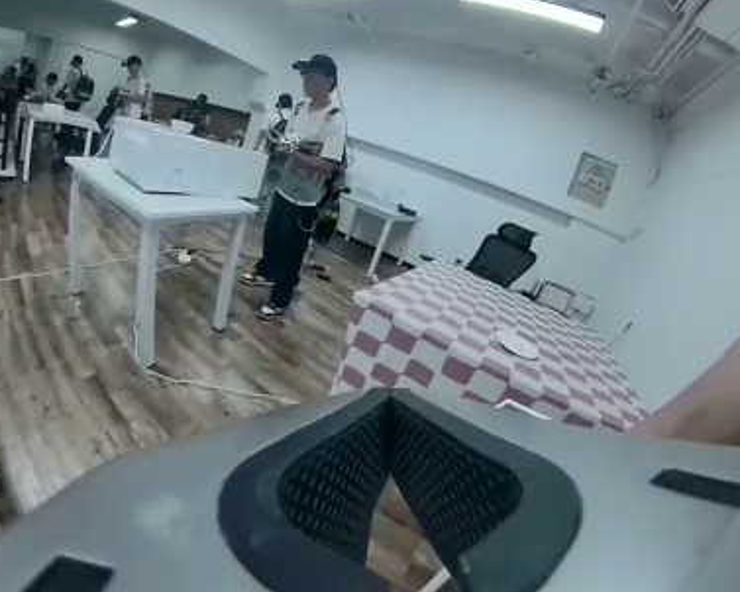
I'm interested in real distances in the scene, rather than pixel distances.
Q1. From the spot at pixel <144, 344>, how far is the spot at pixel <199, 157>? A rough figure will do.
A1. 85 cm

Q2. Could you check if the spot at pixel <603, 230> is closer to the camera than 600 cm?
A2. yes

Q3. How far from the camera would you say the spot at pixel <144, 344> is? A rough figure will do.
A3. 115 cm

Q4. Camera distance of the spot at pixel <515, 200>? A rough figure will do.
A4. 316 cm

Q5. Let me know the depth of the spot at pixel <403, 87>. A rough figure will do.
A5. 327 cm

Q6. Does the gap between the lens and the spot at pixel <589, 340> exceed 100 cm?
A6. yes

